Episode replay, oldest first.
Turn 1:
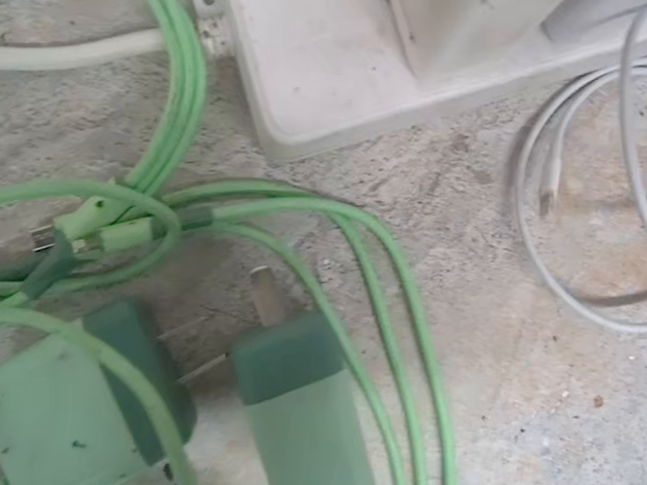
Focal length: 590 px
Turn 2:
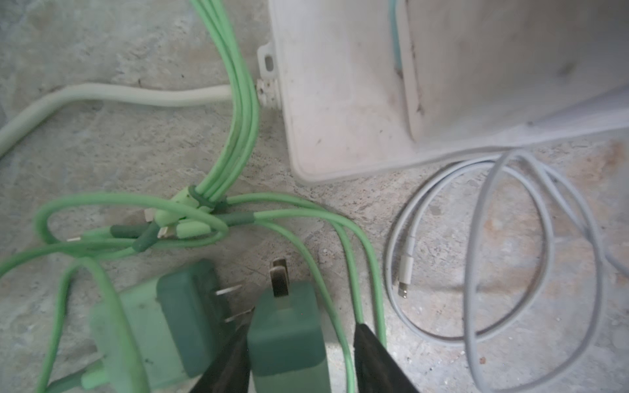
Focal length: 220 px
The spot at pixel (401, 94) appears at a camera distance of 0.082 m.
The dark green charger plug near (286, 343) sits 0.073 m from the camera.
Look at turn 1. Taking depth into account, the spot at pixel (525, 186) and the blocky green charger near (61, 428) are 0.159 m apart.
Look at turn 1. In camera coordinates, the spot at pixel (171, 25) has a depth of 0.173 m.
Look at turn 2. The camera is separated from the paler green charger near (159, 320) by 0.086 m.
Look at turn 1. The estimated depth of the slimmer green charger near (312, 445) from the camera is 0.149 m.
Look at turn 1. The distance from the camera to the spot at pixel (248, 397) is 0.149 m.
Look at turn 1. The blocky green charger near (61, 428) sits 0.155 m from the camera.
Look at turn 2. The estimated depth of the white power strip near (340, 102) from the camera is 0.082 m.
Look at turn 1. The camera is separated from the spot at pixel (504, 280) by 0.201 m.
